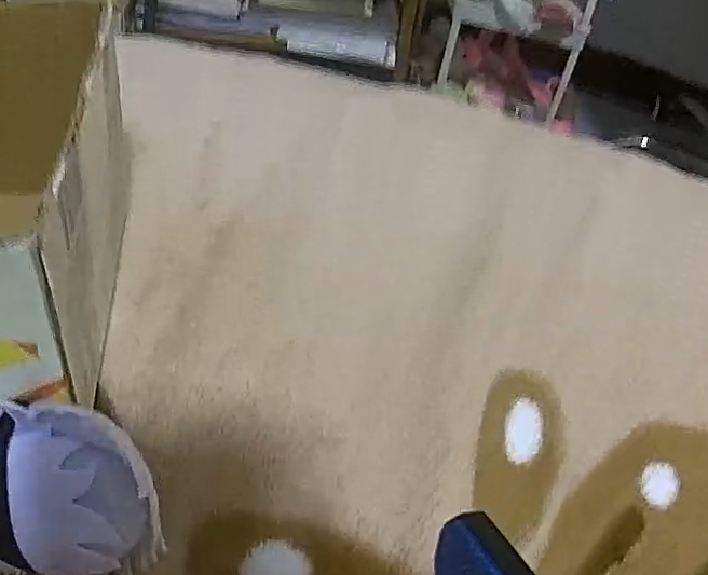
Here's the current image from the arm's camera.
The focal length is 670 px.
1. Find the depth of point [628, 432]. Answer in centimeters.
29.6 centimeters
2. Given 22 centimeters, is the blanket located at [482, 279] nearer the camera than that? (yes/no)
No
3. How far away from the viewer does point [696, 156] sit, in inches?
44.4 inches
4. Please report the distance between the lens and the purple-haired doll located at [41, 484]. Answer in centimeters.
16.6 centimeters
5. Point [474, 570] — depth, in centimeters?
9.7 centimeters
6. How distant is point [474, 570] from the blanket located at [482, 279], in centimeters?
24.5 centimeters
